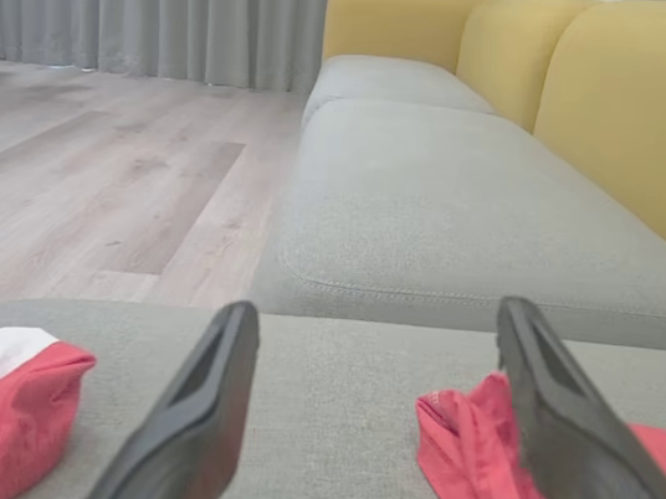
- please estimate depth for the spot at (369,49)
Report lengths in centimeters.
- The camera is 282 cm from the spot at (369,49).
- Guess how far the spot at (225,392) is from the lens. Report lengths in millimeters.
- Approximately 85 mm.
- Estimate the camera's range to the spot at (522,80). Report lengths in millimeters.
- The camera is 1713 mm from the spot at (522,80).
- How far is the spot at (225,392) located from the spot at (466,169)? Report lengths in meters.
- ~0.90 m
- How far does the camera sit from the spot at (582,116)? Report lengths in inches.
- The camera is 51 in from the spot at (582,116).
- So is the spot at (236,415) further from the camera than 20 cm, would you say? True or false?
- False.
